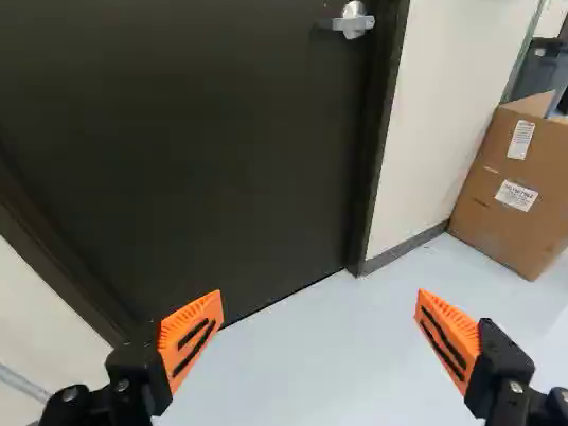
1. Do you think pixel x=315, y=108 or pixel x=527, y=261 is closer to the camera?
Pixel x=315, y=108 is closer to the camera.
2. distance from camera to pixel x=482, y=99?
Depth: 0.995 m.
3. Compute the depth of pixel x=95, y=194 in camera coordinates.
Somewhere near 0.645 m.
4. Has pixel x=316, y=195 got more than 1.4 m of space between it and the camera? Return a boolean.
False
5. Could you estimate how far pixel x=457, y=272 is from the camera?
1.176 m.
